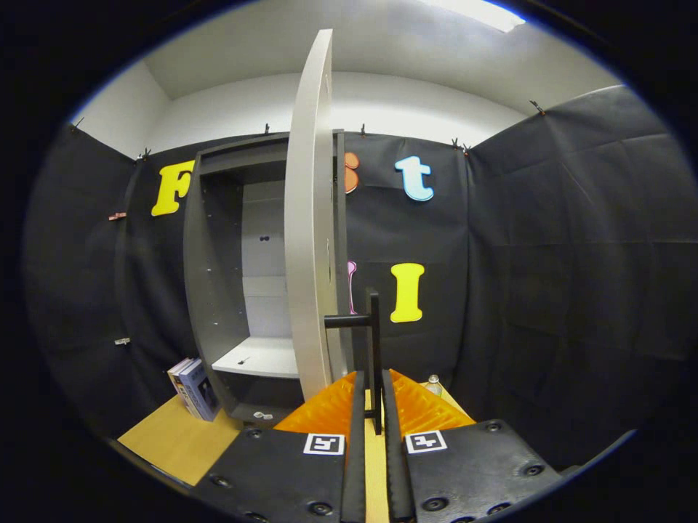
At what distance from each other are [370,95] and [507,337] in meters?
1.733

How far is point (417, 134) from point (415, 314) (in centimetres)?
116.4

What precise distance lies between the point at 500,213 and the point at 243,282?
1.122 m

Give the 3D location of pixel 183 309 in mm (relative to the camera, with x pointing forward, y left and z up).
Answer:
(897, 777, -240)

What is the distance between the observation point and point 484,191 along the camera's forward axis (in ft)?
3.360

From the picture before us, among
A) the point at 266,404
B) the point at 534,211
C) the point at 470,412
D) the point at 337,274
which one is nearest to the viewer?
the point at 337,274

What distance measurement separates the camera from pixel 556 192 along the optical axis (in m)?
0.587

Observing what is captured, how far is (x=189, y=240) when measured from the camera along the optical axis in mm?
472

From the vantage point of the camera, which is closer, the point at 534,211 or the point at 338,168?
the point at 338,168

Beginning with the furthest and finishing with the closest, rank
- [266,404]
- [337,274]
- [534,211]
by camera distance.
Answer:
[534,211], [266,404], [337,274]

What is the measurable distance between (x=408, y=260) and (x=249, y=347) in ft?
2.636

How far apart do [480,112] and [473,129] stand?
291 mm

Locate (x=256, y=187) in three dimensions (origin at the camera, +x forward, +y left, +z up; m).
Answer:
(0.757, 0.328, 0.296)

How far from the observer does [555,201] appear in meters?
0.602

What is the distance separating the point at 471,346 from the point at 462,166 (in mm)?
1143

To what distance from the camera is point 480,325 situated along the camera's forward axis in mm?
1025

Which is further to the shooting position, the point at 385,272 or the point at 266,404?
the point at 385,272

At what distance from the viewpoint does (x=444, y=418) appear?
2.84 inches

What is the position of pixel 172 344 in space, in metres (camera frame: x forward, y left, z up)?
(0.870, 0.888, -0.451)

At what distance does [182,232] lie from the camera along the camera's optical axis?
91.1 cm

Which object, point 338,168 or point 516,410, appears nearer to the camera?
point 338,168

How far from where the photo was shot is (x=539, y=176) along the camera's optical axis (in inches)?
25.92

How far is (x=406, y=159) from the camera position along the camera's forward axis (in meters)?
1.108
